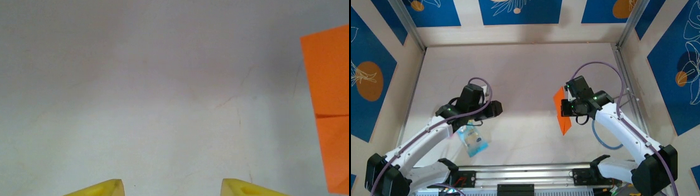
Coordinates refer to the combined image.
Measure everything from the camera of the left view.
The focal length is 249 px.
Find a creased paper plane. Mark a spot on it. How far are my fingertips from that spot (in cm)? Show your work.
Where the fingertips would meet: at (172, 191), depth ≈ 9.4 cm
Creased paper plane: at (340, 118), depth ≈ 28.4 cm
Ahead = object depth - fingertip depth = 28.4 - 9.4 = 19.0 cm
Right of the fingertips ≈ 19.7 cm
Down from the fingertips ≈ -1.3 cm
Distance = √(ahead² + right² + down²) = √(19.0² + 19.7² + (-1.3)²) = 27.4 cm
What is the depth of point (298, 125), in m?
0.393
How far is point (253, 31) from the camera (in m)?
0.350
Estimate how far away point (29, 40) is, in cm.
20.3
